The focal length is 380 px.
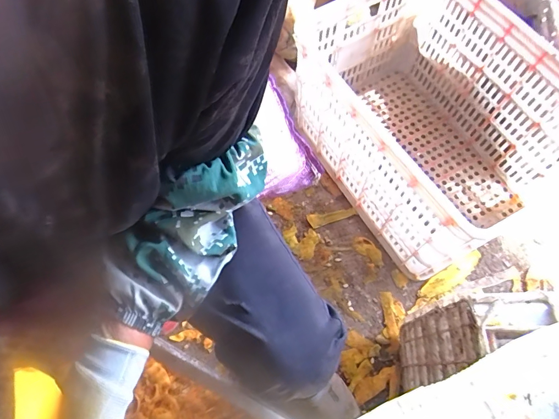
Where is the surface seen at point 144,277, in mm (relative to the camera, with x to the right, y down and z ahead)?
(-125, 64, 346)

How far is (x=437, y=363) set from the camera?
546mm

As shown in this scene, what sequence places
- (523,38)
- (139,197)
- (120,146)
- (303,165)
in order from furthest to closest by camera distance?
(523,38) > (303,165) > (139,197) > (120,146)

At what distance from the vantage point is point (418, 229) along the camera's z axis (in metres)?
0.658

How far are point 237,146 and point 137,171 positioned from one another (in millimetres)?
104

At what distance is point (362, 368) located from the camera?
710mm

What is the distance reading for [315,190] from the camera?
0.865 meters

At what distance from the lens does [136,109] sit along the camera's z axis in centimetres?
19.9

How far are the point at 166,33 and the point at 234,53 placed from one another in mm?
33

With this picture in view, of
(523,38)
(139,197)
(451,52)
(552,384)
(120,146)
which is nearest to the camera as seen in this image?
(120,146)

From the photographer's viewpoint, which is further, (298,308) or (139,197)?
(298,308)

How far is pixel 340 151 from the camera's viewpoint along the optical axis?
0.776 meters

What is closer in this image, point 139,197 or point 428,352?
point 139,197

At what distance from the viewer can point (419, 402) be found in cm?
38.5

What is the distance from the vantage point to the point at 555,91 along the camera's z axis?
69.4 centimetres

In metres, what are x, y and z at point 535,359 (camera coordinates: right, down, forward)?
(0.271, 0.161, 0.407)

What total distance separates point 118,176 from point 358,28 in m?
0.688

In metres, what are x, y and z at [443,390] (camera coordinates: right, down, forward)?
(0.170, 0.188, 0.393)

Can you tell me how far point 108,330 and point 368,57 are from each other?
2.576 ft

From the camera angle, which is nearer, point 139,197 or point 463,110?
point 139,197

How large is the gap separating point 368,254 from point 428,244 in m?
0.166

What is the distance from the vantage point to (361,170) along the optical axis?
28.95 inches

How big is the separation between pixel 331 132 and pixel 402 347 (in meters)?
0.434
